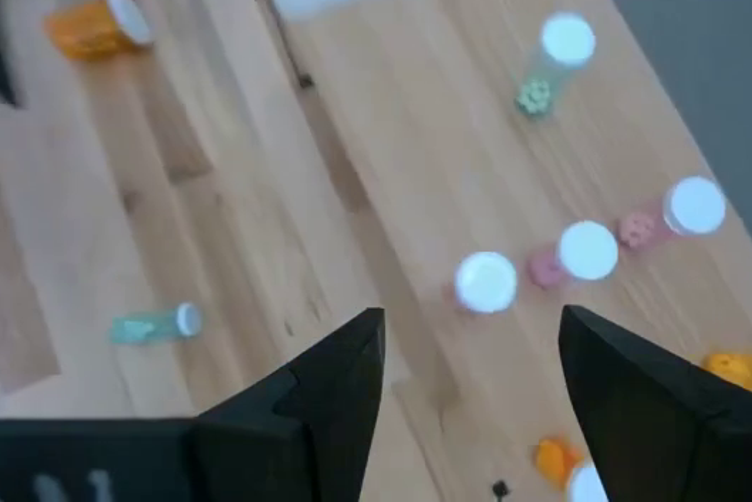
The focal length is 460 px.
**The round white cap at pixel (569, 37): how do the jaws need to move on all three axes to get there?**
5.5 centimeters right, then 7.3 centimeters up, then 14.6 centimeters forward

